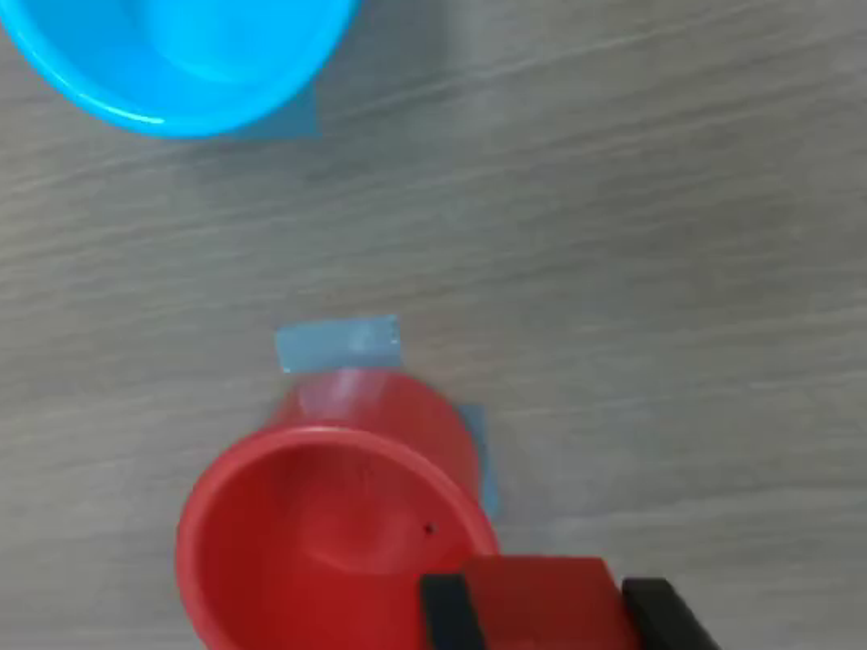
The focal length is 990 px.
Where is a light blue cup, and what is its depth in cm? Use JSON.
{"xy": [177, 17], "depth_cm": 31.8}
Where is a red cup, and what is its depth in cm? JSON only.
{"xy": [313, 527], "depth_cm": 35.6}
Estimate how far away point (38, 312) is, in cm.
36.0
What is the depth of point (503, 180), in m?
0.320
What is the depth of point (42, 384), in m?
0.368
